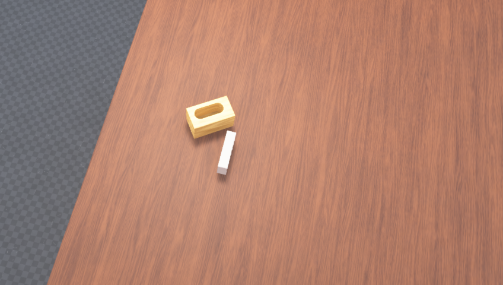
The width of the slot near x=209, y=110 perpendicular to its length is 0.8 in.
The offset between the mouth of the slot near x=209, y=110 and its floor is 1.3 in.
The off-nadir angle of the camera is 23 deg.
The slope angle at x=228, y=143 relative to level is 0 deg.
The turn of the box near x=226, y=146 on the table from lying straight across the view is 78 deg.
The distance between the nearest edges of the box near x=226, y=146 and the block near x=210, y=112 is 0.7 in.
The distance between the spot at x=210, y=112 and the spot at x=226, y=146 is 3.1 in.
